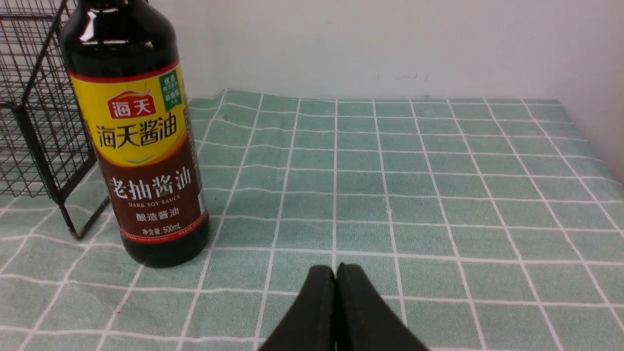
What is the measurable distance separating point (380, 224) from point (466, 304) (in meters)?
0.093

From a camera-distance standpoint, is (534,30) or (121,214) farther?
(534,30)

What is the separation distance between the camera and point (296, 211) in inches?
14.79

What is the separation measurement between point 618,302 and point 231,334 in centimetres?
26.0

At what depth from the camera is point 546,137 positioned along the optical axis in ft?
1.576

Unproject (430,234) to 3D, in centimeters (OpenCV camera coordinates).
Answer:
(9.5, 4.4, 35.4)

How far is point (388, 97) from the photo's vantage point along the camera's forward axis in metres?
0.570

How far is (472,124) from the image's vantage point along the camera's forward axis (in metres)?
0.506

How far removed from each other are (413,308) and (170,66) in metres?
0.214

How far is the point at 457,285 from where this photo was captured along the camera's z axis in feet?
1.022

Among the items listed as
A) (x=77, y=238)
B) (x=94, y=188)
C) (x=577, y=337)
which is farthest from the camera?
(x=94, y=188)

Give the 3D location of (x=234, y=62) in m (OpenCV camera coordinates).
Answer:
(-0.095, -0.144, 0.544)

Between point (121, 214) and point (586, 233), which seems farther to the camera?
point (586, 233)

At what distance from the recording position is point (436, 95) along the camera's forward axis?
0.567 meters

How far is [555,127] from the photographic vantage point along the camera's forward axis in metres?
0.498

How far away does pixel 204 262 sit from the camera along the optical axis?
0.325 meters

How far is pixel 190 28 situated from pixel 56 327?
14.24 inches

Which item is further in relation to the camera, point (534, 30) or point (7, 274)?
point (534, 30)

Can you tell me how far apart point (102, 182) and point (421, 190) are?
291mm

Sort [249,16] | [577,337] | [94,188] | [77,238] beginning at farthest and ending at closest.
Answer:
[249,16] → [94,188] → [77,238] → [577,337]

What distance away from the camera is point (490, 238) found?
351mm

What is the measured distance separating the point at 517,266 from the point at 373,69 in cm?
30.8

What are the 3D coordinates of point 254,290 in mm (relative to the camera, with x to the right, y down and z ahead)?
(-40, 77, 304)
